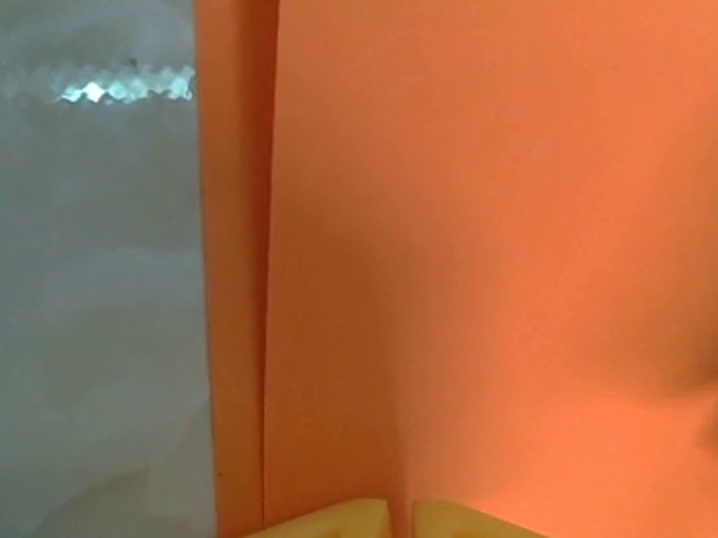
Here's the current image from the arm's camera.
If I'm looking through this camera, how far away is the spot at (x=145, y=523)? The depth is 7.7cm.
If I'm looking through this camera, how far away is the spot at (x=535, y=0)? The depth is 8.7cm.
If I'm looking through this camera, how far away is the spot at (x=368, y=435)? The depth is 8.8cm.
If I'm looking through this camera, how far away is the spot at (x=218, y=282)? The depth is 7.4cm.
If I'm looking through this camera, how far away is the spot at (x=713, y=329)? The depth is 12.5cm.
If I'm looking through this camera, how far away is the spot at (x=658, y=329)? The depth is 11.6cm.
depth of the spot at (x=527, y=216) The depth is 9.4cm.
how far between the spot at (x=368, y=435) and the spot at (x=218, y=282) They're about 2.7cm apart.
